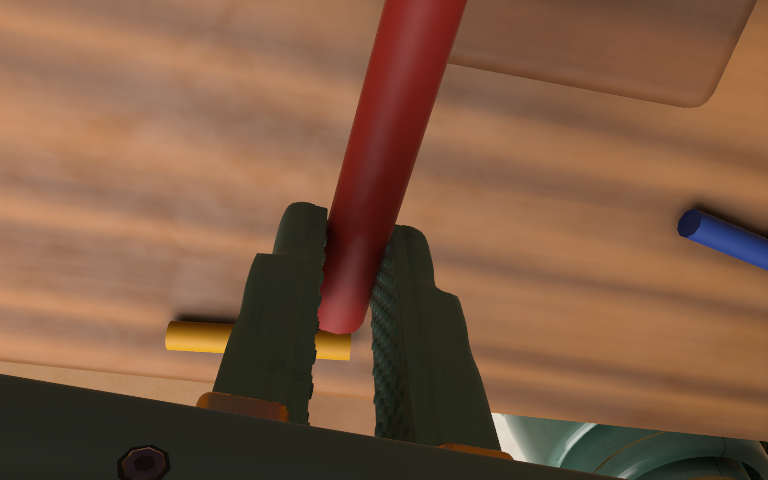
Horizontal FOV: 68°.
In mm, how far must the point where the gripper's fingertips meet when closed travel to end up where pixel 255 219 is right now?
153

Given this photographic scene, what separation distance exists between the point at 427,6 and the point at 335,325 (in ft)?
0.26

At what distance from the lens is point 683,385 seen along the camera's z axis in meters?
0.37

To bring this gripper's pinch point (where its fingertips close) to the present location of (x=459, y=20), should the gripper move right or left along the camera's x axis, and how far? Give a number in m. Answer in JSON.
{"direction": "right", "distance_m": 0.024}

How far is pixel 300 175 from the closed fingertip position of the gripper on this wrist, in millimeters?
139

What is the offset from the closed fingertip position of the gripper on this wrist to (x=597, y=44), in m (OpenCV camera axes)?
(0.084, -0.070, 0.048)

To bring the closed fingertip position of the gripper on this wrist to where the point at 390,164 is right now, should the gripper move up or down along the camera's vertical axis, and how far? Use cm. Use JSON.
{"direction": "up", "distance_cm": 1.8}

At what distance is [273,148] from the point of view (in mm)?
276

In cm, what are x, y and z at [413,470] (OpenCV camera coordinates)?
(0.3, 2.5, 6.3)

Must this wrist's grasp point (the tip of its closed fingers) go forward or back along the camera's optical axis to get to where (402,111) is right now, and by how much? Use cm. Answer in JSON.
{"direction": "back", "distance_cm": 3.3}

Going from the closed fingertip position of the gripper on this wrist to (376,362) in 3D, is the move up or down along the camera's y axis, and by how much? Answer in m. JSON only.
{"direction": "down", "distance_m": 0.025}

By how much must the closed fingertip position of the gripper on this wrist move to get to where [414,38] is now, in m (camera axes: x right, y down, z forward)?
(0.015, -0.041, -0.040)

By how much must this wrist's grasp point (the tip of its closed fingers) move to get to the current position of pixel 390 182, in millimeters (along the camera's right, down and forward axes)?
(10, -15, -25)

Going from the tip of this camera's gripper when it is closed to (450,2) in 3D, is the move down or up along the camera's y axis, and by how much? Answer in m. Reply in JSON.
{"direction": "up", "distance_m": 0.048}

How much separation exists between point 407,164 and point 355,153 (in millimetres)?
12

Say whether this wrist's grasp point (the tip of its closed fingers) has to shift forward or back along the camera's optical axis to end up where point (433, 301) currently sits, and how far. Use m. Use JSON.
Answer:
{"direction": "back", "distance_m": 0.033}

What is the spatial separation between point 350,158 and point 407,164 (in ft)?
0.04

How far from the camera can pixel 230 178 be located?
11.10 inches

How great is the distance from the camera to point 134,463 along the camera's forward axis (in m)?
0.05

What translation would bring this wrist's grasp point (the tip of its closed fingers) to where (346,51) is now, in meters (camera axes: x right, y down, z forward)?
(-0.008, -0.086, 0.103)
